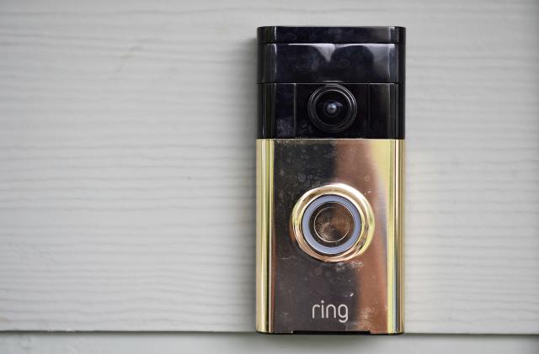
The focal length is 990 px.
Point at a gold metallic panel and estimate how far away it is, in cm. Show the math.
Position in the image: (347, 272)
Endpoints: (328, 330), (330, 139)
Span in the image = √((330 − 328)² + (330 − 139)²) = 191 px
Real span ≈ 7.9 cm
Distance from the camera = focal length × real span / span in the image = 990 × 7.9 / 191 = 40.9 cm
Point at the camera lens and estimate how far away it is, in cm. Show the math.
Position in the image: (332, 108)
Endpoints: (309, 98), (354, 118)
Span in the image = √((354 − 309)² + (118 − 98)²) = 49 px
Real span ≈ 2.0 cm
Distance from the camera = focal length × real span / span in the image = 990 × 2.0 / 49 = 40.4 cm
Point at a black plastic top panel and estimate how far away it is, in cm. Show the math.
Position in the image: (330, 34)
Endpoints: (258, 34), (404, 34)
Span in the image = 404 − 258 = 146 px
Real span ≈ 6.0 cm
Distance from the camera = focal length × real span / span in the image = 990 × 6.0 / 146 = 40.7 cm
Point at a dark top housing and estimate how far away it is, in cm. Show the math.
Position in the image: (330, 68)
Endpoints: (258, 80), (402, 80)
Span in the image = 402 − 258 = 144 px
Real span ≈ 5.9 cm
Distance from the camera = focal length × real span / span in the image = 990 × 5.9 / 144 = 40.6 cm
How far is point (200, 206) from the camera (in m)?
0.424
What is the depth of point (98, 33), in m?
0.423
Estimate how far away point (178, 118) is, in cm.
42.3
